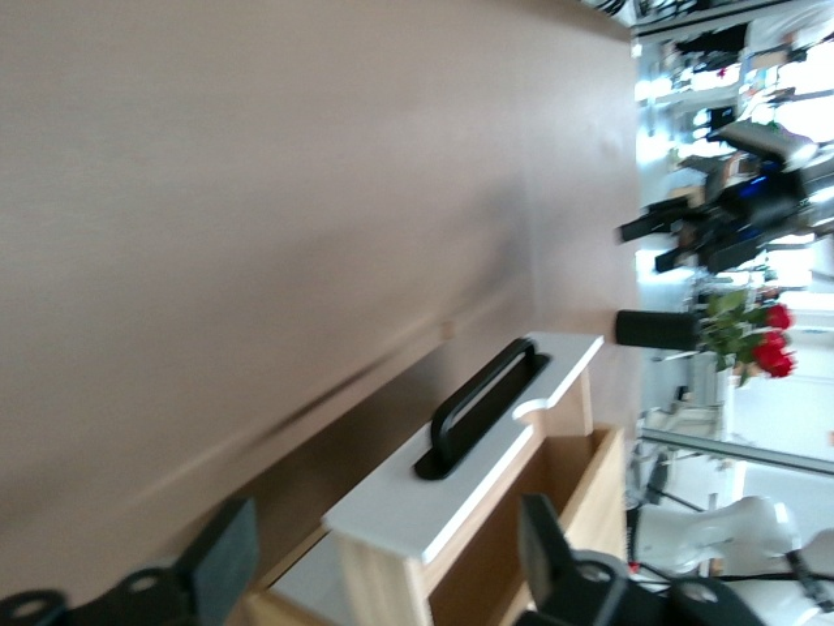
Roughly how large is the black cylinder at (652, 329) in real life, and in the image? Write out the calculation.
Physical size ≈ 19.4 cm
Endpoints: (615, 328), (698, 332)
Size in pixels = √((698 − 615)² + (332 − 328)²) = 83 px
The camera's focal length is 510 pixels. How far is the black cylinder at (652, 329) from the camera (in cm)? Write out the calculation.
Depth = focal length × physical size ÷ size in pixels = 510 × 19.4 ÷ 83 = 119.2 cm
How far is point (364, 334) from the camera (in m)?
0.51
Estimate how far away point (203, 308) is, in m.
0.36
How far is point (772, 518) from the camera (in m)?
0.89
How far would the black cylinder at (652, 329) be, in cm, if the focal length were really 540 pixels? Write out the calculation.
Depth = focal length × physical size ÷ size in pixels = 540 × 19.4 ÷ 83 = 126.2 cm
